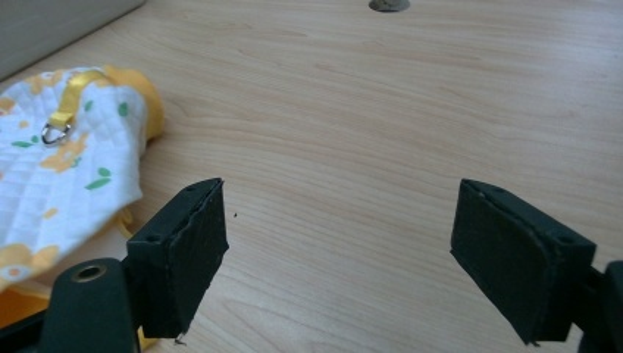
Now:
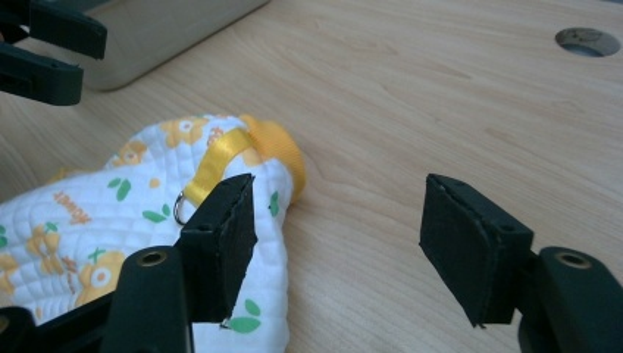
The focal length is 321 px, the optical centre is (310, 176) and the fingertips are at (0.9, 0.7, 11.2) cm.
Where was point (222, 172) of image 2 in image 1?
[80, 98]
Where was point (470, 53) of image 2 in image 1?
[307, 20]
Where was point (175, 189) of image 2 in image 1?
[42, 122]
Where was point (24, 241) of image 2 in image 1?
out of view
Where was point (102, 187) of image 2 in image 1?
out of view
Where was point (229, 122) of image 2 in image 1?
[88, 68]
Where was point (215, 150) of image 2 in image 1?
[73, 85]
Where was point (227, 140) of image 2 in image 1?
[82, 76]
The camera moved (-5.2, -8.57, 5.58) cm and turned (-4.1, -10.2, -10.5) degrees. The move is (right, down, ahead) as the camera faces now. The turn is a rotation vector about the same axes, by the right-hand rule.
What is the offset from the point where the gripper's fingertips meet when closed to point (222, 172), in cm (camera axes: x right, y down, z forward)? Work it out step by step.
In image 1: (80, 98)
Lens distortion: small
Without the rotation = (80, 98) rotated by (4.1, 10.2, 10.5) degrees = (171, 49)
Shift in y = 49 - 172 = -123 px
Pixels from centre = 49 - 176 = -127 px
Depth = (focal length * move down - pixels from centre * move ahead) / shift = (321 * (-8.57) - (-127) * 5.58) / (-123) = (-2750.97 - (-708.66)) / (-123) = -2042.31 / (-123) = 16.6 cm
Right of the camera = (x - centre x) * depth / focal length = (222 - 310) * 16.6 / 321 = -4.6 cm
Down from the camera = (y - centre y) * depth / focal length = (172 - 176) * 16.6 / 321 = -0.2 cm
Offset = (right, down, depth) - fingertips = (-4.6, -0.2, 16.6) - (0.9, 0.7, 11.2) = (-5.5, -0.9, 5.4) cm
Would closing now pinch that exact spot? no
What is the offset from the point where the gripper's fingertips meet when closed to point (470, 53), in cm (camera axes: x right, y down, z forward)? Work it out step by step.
In image 1: (307, 20)
Lens distortion: small
Without the rotation = (307, 20) rotated by (4.1, 10.2, 10.5) degrees = (398, -6)
Shift in x = 398 - 470 = -72 px
Pixels from centre = 398 - 310 = 88 px
Depth = (focal length * move right - pixels from centre * move ahead) / shift = (321 * (-5.2) - 88 * 5.58) / (-72) = (-1669.2 - 491.04) / (-72) = -2160.24 / (-72) = 30.0 cm
Right of the camera: about 15.1 cm
Down from the camera: about -11.6 cm
Offset = (right, down, depth) - fingertips = (15.1, -11.6, 30.0) - (0.9, 0.7, 11.2) = (14.2, -12.3, 18.8) cm
Would closing now pinch that exact spot? no
